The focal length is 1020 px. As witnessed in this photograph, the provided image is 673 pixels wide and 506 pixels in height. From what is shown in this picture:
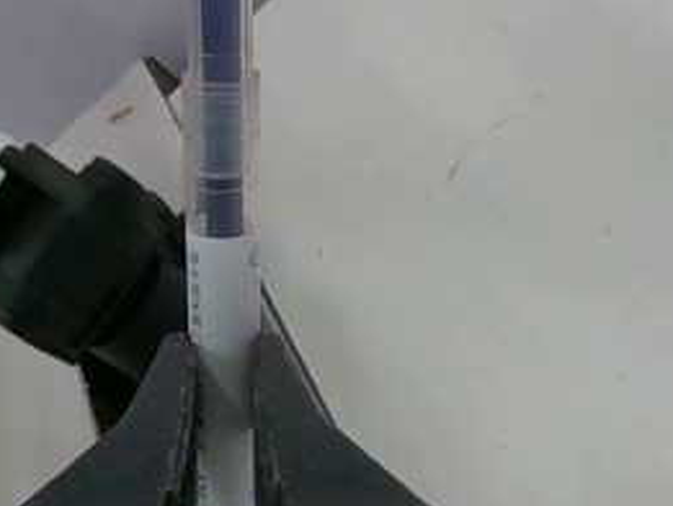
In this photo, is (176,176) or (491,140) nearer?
(491,140)

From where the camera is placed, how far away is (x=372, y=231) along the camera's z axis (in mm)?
524

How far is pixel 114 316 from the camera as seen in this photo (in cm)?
47.1

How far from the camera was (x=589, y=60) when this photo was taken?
1.631ft

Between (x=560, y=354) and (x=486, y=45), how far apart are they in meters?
0.199

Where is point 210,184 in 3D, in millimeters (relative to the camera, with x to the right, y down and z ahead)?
(-16, -9, 129)

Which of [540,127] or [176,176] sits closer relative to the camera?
[540,127]

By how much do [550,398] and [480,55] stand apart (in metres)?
0.210

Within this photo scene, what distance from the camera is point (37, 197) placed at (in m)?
0.443

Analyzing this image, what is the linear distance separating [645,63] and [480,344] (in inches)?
5.96

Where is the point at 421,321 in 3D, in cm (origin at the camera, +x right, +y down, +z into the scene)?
(3.8, 3.1, 47.2)

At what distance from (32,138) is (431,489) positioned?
1.528ft

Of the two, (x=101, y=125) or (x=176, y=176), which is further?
(x=101, y=125)

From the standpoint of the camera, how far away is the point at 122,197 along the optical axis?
1.517 ft

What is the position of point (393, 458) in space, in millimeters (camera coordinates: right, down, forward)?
(23, 87, 442)

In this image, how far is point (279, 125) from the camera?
621 mm

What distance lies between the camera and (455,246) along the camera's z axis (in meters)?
0.485

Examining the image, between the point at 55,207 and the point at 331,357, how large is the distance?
15.1 cm

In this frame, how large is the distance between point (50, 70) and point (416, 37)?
29.3 cm

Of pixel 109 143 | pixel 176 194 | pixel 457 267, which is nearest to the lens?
pixel 457 267

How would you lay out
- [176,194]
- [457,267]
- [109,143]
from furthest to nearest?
[109,143], [176,194], [457,267]

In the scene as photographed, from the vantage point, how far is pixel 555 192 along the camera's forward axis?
1.528 ft

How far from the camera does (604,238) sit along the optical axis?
0.437 metres
